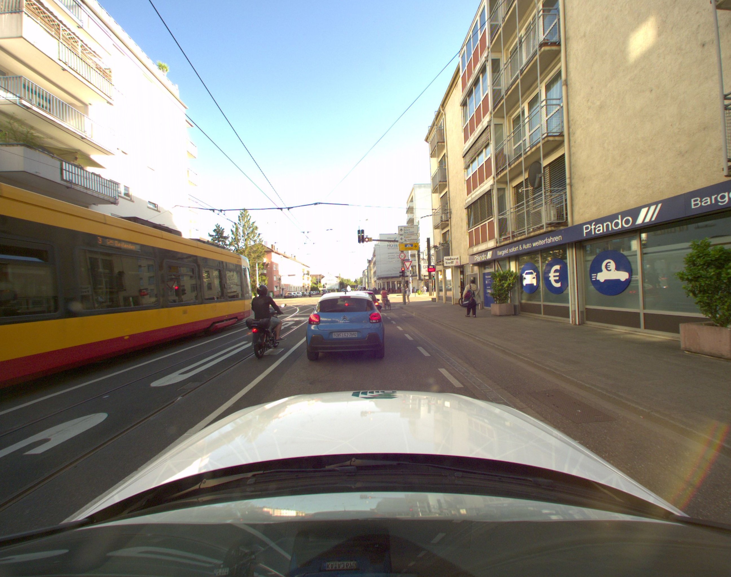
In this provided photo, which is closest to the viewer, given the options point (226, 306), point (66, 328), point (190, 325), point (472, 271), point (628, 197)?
point (66, 328)

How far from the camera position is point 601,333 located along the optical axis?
22.1 feet

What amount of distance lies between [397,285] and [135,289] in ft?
207

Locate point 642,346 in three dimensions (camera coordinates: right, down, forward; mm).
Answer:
(5320, 1158, 5344)

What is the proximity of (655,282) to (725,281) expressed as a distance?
186 cm

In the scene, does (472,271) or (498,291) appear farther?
(472,271)

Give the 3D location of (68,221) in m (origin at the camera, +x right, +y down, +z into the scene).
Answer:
(-5.49, -1.18, 4.97)

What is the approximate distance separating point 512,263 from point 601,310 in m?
4.44

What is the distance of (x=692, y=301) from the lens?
15.1 feet

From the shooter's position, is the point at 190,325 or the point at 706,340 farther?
the point at 190,325

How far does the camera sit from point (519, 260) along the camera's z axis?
37.2ft

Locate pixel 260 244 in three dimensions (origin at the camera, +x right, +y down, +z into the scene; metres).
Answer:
(-24.80, -9.32, 61.41)

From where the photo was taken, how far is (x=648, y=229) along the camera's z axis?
23.0 ft

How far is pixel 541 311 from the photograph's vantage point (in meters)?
10.0

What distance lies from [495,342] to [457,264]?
11543 mm

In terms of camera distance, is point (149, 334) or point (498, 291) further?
point (498, 291)

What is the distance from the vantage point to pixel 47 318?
4.55m

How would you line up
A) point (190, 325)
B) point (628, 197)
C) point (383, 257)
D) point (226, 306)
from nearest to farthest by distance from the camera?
point (628, 197) < point (190, 325) < point (226, 306) < point (383, 257)

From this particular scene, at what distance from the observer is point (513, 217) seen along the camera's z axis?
11365 mm

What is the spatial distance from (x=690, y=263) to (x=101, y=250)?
433 inches

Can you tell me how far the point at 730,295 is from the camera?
4.40 metres

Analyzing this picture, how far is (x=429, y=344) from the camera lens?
7.55 meters

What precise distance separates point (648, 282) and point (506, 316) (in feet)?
16.4
